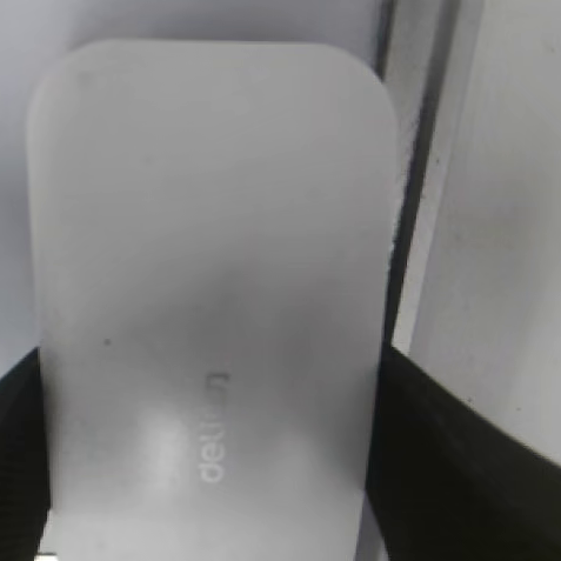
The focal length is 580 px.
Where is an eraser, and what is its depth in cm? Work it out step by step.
Pixel: (207, 235)
Edges: (38, 302), (383, 302)
Span in the image = 383 - 38 = 345 px
Physical span ~ 6.0 cm
Depth = focal length * physical span / span in the image = 580 * 6.0 / 345 = 10.1 cm
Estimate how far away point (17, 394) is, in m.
0.10
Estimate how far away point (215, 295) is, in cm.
9.9
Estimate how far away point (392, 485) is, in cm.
10.1
